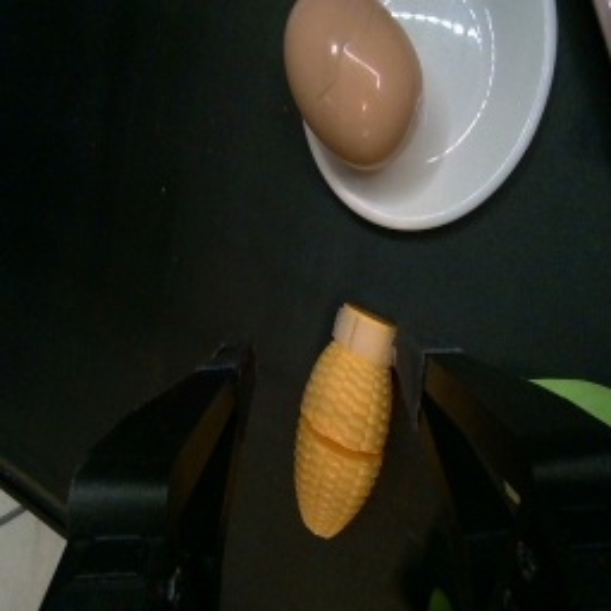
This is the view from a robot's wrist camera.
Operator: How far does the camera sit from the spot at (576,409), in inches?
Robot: 3in.
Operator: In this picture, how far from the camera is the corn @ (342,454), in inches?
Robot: 7in.
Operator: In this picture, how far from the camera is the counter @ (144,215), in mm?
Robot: 213mm.
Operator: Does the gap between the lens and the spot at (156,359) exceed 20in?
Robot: No.
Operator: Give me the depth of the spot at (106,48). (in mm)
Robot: 211mm.
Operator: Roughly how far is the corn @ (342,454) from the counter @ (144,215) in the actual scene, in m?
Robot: 0.15m.
